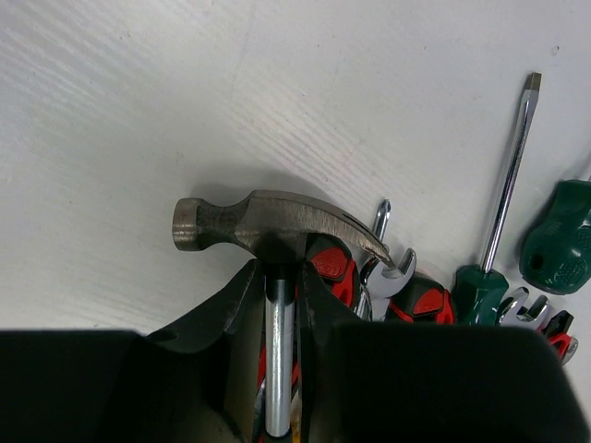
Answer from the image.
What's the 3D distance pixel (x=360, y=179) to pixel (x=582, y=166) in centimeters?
about 13.4cm

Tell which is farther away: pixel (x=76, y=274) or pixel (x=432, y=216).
pixel (x=432, y=216)

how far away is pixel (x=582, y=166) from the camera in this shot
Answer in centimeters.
about 19.5cm

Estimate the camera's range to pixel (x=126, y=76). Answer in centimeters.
about 11.7cm

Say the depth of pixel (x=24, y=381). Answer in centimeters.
about 3.1cm

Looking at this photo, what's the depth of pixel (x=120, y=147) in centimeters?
about 12.6cm

